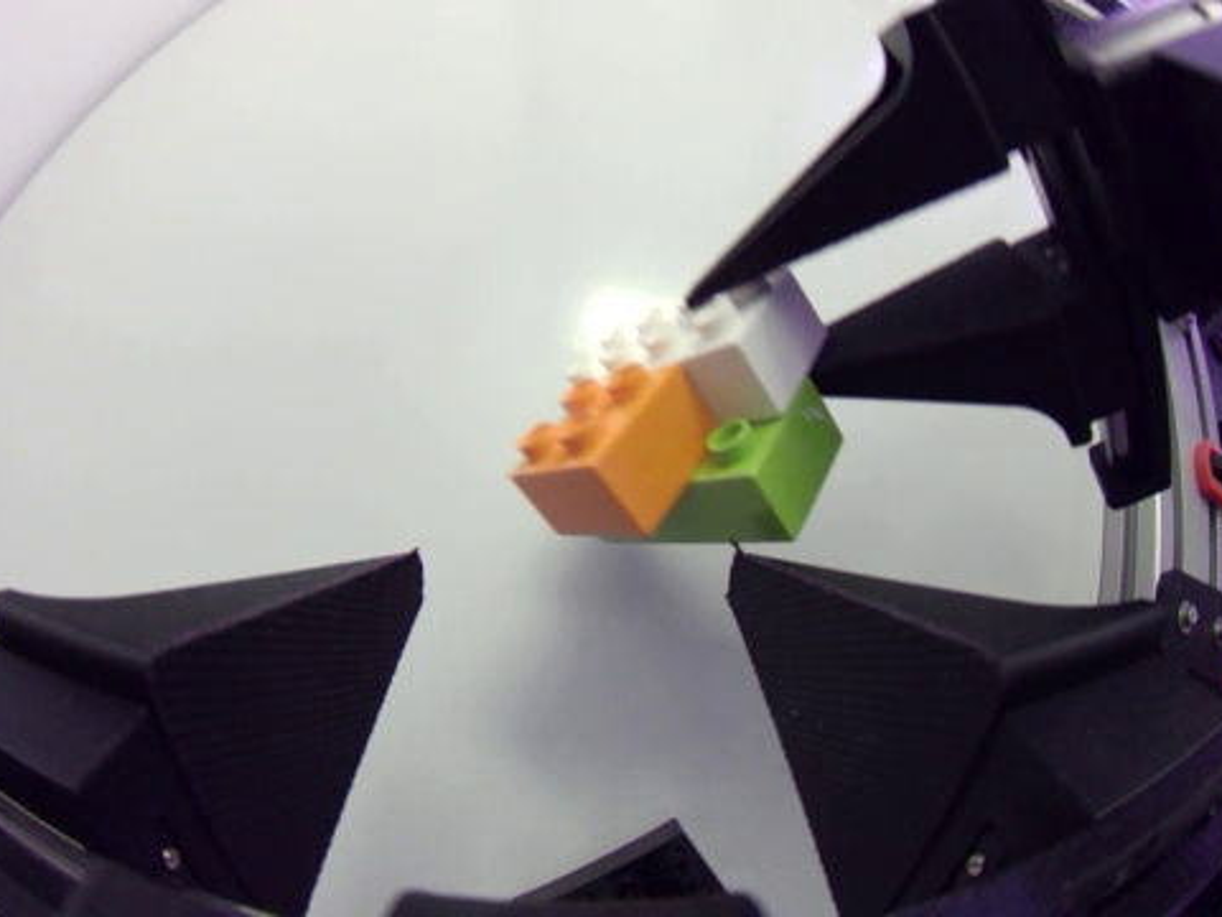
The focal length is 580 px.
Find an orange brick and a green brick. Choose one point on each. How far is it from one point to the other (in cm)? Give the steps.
Orange brick: at (612, 459), depth ≈ 10.3 cm
Green brick: at (759, 475), depth ≈ 10.1 cm
Difference across the image ≈ 2.7 cm
Depth difference = 10.3 - 10.1 = 0.2 cm
Distance = √(difference across the image² + depth difference²) = √(2.7² + 0.2²) = 2.7 cm
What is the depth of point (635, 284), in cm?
24.1
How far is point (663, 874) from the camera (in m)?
0.131
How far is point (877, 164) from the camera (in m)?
0.081
